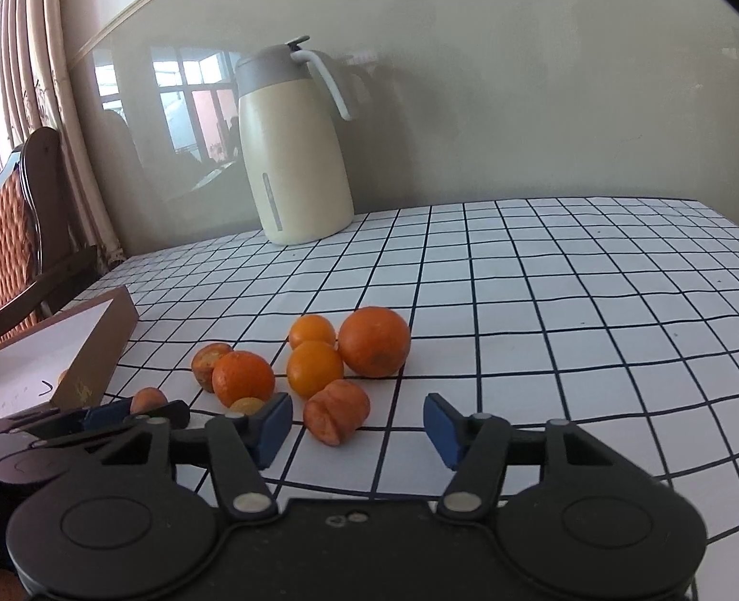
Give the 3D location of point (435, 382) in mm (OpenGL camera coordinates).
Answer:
(38, -47, -202)

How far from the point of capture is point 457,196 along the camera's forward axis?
0.522 m

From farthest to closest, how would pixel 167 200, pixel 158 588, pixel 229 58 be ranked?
1. pixel 167 200
2. pixel 229 58
3. pixel 158 588

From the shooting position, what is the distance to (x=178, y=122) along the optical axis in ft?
1.794

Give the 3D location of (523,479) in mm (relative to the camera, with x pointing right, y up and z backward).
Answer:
(66, -75, -128)

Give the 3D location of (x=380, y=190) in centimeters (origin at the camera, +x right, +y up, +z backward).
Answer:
(1.8, 17.2, -54.4)

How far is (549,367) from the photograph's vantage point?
19.0 centimetres

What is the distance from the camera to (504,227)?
0.391 metres

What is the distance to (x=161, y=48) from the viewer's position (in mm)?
471

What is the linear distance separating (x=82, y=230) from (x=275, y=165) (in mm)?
616

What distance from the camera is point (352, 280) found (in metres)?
0.342

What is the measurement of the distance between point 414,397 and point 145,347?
0.273 metres

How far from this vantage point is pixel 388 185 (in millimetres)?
536

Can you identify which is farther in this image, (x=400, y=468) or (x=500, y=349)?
(x=500, y=349)

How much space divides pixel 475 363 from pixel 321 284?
7.30 inches

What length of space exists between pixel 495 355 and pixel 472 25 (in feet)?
1.537

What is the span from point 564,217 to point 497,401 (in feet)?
1.027

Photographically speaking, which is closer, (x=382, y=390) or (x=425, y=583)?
(x=425, y=583)

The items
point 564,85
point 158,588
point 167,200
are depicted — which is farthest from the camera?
point 167,200

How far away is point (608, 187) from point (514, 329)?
0.405m

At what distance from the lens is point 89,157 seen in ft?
2.020

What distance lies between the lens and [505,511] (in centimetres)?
5.1

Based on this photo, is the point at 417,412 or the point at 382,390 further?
the point at 382,390
